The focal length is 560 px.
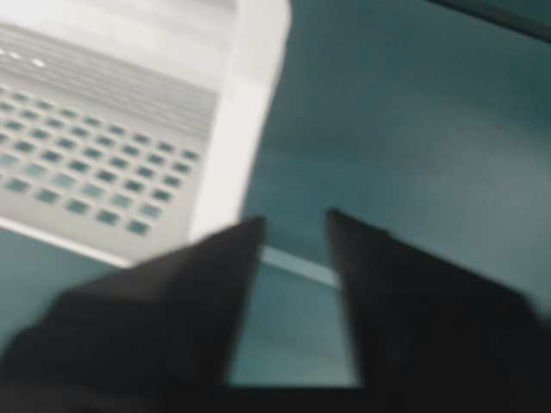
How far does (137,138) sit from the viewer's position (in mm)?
329

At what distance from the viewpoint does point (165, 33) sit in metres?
0.317

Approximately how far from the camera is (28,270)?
426 millimetres

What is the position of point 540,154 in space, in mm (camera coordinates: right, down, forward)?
(150, -34, 314)

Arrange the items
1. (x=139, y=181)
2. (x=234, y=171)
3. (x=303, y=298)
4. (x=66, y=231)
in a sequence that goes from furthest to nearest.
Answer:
(x=303, y=298), (x=139, y=181), (x=66, y=231), (x=234, y=171)

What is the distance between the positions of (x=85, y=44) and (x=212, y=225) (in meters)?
0.163

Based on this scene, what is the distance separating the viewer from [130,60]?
1.080 ft

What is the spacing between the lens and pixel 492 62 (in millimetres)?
295

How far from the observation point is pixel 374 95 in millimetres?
315

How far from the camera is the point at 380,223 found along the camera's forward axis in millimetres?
353

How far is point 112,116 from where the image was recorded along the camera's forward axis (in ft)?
1.114

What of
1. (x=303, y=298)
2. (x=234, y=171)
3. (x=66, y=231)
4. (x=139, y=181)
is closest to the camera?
(x=234, y=171)

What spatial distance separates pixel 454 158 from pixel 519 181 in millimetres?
40

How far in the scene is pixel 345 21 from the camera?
299 mm

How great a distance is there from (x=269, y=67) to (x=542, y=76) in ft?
0.573

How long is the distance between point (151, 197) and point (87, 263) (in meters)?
0.150

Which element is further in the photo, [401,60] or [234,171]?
[401,60]

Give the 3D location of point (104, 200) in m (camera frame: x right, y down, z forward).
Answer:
(-0.083, -0.007, 0.277)

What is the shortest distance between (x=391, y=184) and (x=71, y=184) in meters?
0.182

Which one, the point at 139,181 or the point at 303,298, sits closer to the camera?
the point at 139,181

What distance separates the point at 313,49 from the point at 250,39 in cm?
12.5

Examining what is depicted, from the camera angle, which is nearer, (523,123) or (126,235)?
(126,235)

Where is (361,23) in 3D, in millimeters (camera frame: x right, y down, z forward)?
(47, -102, 298)
